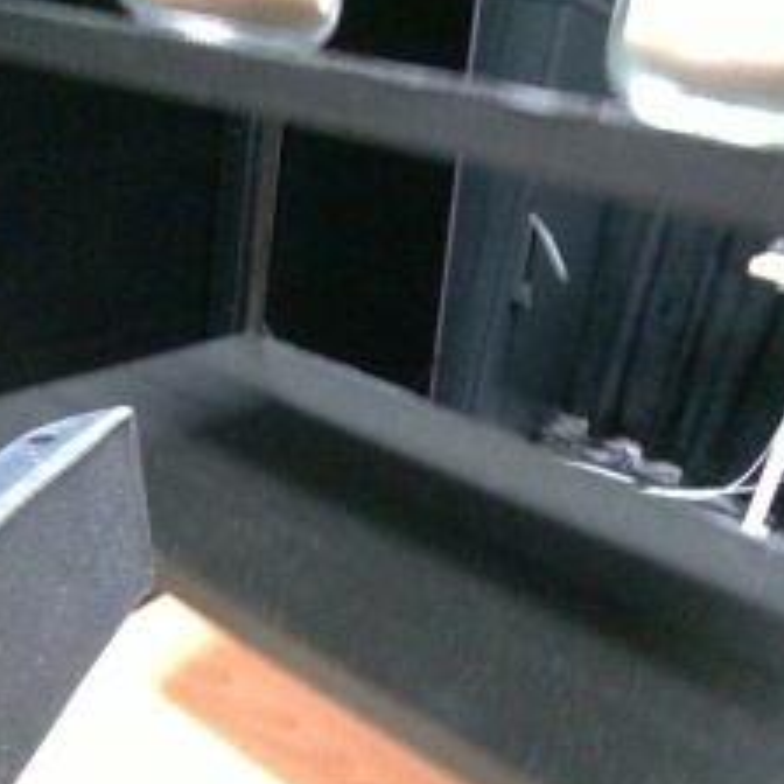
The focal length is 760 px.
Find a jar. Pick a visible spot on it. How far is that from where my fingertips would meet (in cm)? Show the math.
Where the fingertips would meet: at (503, 425), depth ≈ 11.2 cm
Jar: at (236, 5), depth ≈ 19.2 cm
Forward = object depth − fingertip depth = 19.2 − 11.2 = 8.0 cm
Right of the fingertips ≈ -6.1 cm
Down from the fingertips ≈ -10.2 cm
Distance = √(forward² + right² + down²) = √(8.0² + (-6.1)² + (-10.2)²) = 14.3 cm
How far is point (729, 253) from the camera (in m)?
1.80
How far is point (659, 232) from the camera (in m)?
1.91
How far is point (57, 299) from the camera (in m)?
1.11
